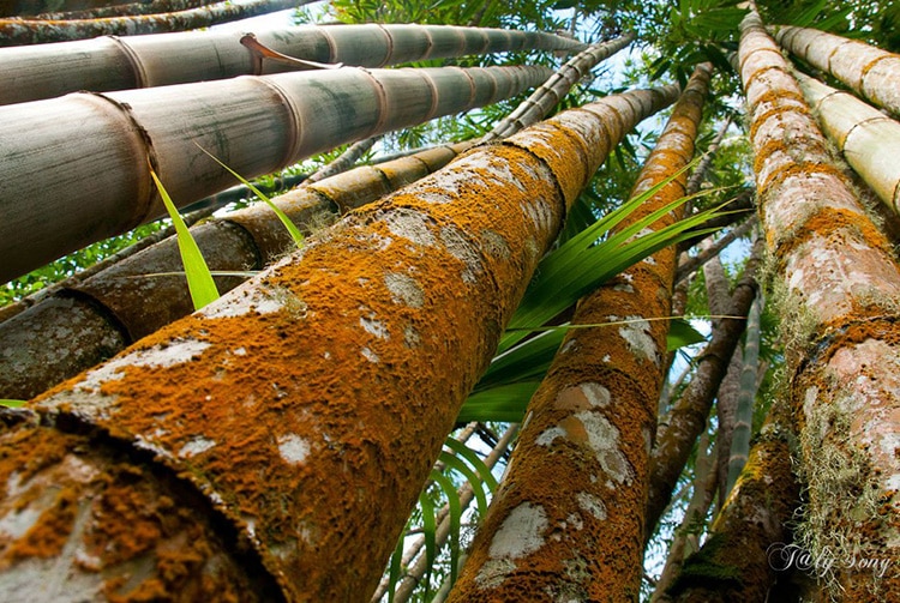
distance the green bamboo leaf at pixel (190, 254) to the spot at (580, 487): 43.4 cm
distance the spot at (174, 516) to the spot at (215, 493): 2.4 cm
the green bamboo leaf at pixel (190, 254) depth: 66.4 cm
